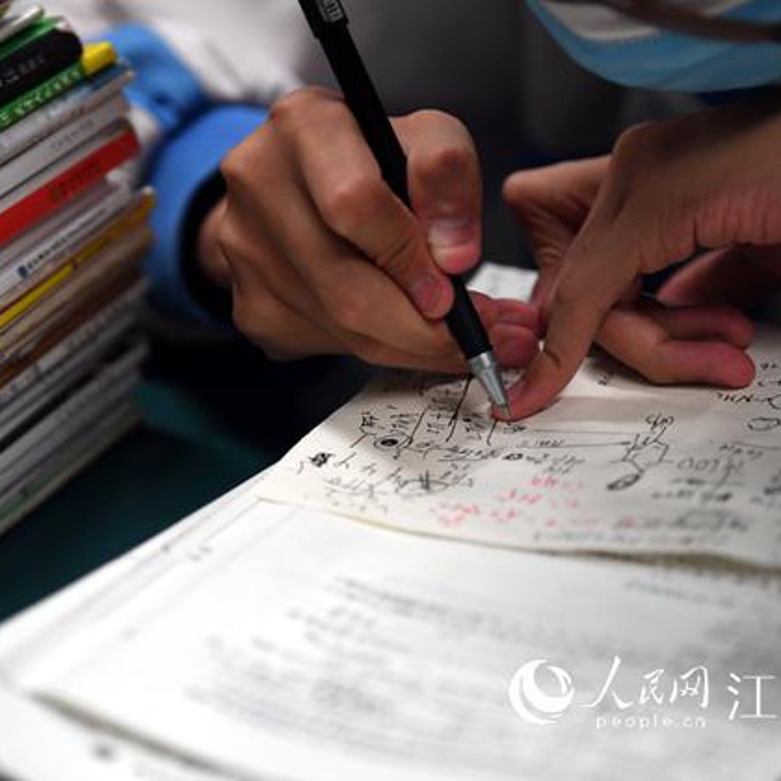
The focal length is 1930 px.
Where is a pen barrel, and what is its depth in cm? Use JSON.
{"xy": [367, 108], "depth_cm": 52.6}
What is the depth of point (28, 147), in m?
0.559
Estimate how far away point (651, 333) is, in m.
0.538
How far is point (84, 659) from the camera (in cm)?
43.9
